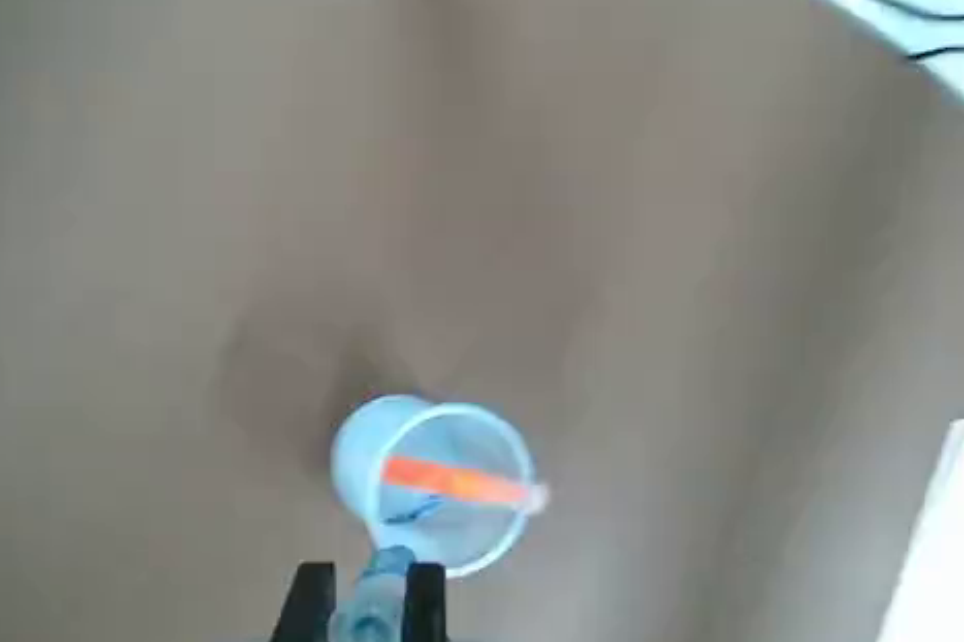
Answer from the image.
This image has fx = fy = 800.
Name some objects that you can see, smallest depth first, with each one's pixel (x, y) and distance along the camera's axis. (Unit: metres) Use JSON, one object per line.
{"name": "orange marker", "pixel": [479, 488], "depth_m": 0.442}
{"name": "light blue cup", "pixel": [461, 537], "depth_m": 0.453}

